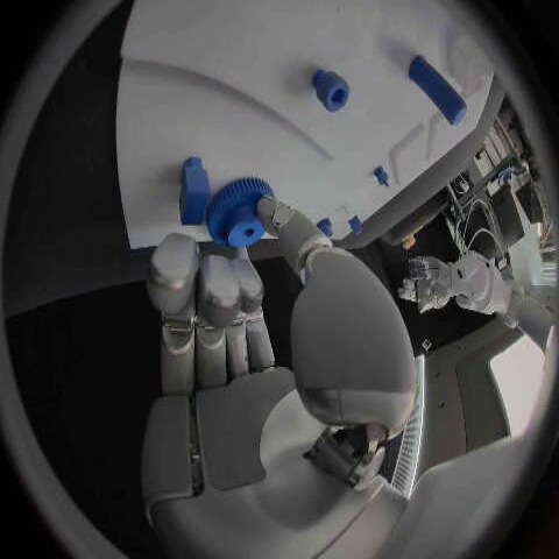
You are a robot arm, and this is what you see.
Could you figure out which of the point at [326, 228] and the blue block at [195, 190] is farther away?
The point at [326, 228]
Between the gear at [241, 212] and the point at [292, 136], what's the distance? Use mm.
55 mm
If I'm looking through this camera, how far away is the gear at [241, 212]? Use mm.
108 mm
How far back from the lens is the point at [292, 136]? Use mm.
85 mm
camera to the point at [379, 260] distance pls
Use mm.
2160 mm
